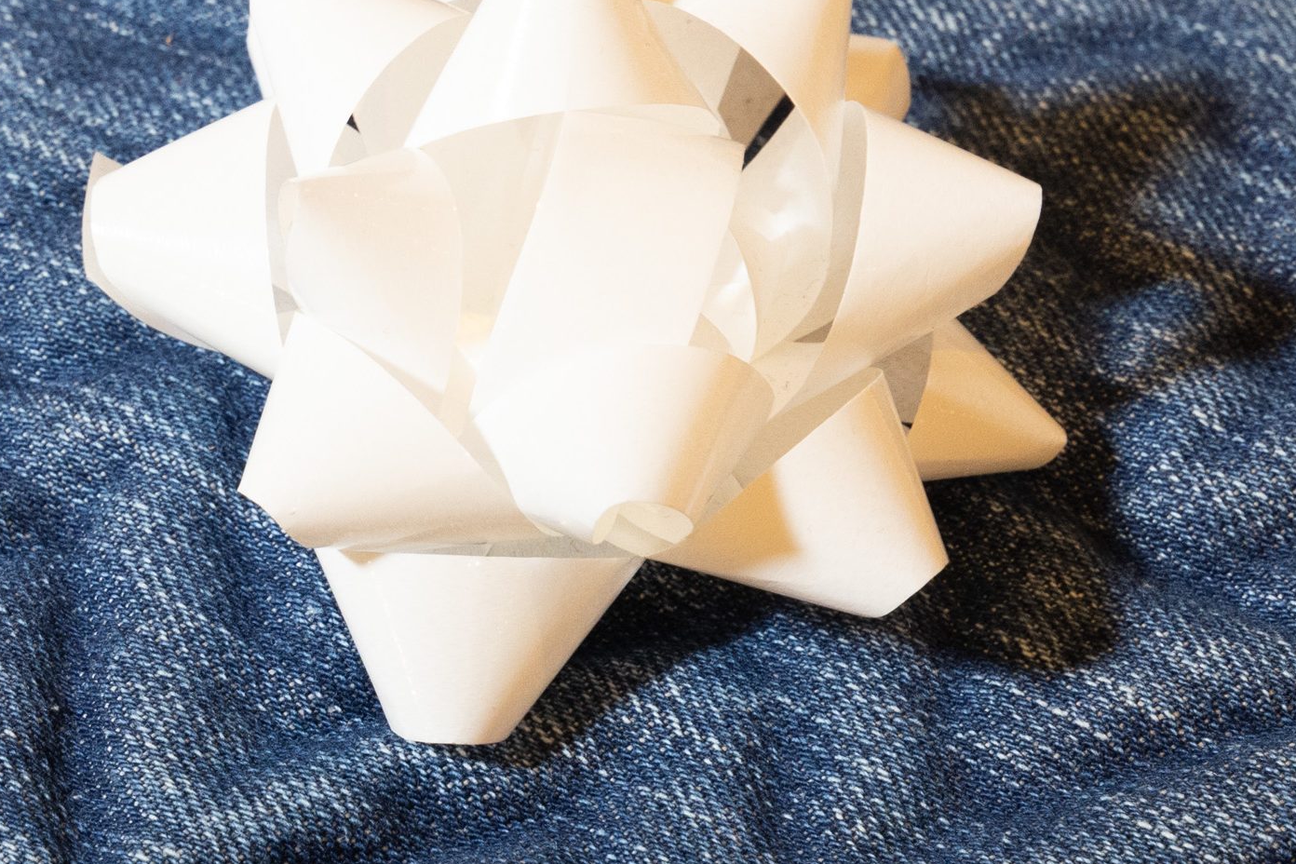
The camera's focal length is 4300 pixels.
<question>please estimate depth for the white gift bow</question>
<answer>Approximately 304 millimetres.</answer>
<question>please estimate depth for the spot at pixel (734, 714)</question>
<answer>Approximately 321 millimetres.</answer>
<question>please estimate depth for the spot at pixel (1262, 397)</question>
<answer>Approximately 335 millimetres.</answer>
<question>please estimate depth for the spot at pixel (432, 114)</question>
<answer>Approximately 310 millimetres.</answer>
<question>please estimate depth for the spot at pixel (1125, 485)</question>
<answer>Approximately 332 millimetres.</answer>
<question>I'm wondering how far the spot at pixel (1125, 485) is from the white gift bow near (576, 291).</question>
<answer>Estimated: 52 millimetres.</answer>
